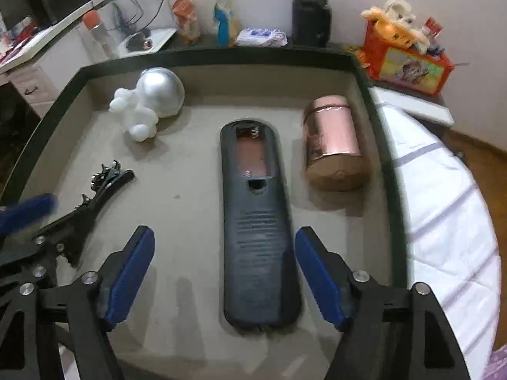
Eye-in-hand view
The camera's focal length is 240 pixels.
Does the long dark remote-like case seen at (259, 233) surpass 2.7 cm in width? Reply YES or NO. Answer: YES
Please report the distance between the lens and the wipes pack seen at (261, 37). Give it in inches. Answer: Approximately 32.2 in
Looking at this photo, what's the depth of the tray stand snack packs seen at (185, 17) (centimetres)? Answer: Approximately 80.4 cm
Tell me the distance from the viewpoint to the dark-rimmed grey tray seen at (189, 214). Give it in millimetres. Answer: Approximately 166 mm
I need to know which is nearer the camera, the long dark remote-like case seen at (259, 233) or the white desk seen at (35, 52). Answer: The long dark remote-like case
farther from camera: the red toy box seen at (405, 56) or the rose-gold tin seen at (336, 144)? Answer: The red toy box
